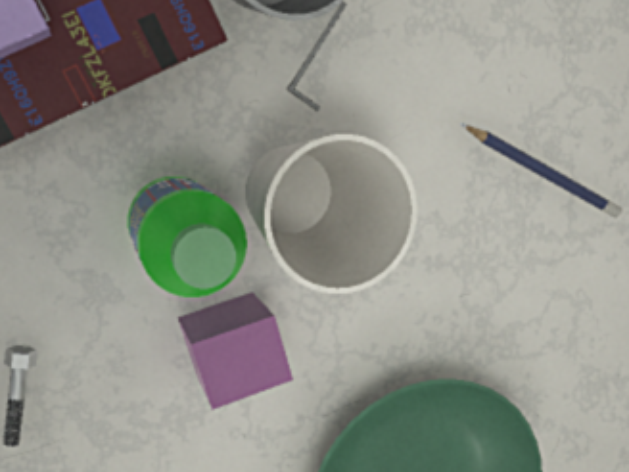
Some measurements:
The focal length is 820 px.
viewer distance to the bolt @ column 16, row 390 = 19.3 inches
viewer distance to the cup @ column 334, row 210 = 20.7 inches
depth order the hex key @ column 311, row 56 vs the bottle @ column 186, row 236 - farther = The hex key
